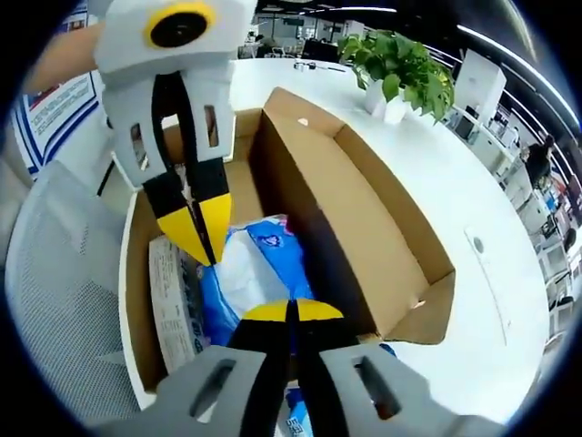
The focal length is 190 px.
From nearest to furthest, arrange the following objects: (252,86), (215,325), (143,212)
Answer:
(215,325)
(143,212)
(252,86)

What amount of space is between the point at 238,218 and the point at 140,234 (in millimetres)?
124

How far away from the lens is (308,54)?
201.0 cm

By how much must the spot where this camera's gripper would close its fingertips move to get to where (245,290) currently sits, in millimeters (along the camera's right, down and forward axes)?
(-45, -1, 1)

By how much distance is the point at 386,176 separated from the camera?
0.248 metres

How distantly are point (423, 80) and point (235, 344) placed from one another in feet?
1.913

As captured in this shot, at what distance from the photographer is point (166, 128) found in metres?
0.201

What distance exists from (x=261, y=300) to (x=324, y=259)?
2.24 inches

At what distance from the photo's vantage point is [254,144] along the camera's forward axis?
0.276m

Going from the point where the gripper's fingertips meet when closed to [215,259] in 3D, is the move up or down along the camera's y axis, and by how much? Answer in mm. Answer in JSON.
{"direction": "up", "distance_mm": 25}

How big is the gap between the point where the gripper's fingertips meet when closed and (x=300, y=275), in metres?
0.021

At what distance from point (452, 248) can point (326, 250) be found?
26.6cm

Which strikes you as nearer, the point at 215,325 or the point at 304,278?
the point at 215,325

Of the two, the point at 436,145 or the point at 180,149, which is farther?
the point at 436,145

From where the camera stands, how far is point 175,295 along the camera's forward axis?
11.3 cm

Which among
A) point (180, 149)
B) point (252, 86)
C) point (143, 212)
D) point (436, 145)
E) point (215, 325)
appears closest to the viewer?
point (215, 325)

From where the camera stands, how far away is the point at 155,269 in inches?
4.81

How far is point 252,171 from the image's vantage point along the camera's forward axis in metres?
0.284

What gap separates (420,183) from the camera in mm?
324

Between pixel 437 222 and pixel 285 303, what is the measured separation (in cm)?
31.1

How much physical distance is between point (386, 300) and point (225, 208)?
4.94 inches

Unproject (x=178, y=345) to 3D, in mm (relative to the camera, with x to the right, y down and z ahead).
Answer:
(-78, 90, 92)

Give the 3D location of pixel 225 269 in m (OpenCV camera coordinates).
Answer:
(-0.050, 0.041, 0.134)

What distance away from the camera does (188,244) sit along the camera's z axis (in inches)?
4.07

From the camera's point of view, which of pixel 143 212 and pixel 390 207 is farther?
pixel 390 207

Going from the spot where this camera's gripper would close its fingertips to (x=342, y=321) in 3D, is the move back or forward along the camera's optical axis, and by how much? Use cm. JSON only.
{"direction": "back", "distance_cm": 4.9}

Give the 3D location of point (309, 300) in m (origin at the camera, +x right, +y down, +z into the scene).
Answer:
(0.010, 0.049, 0.103)
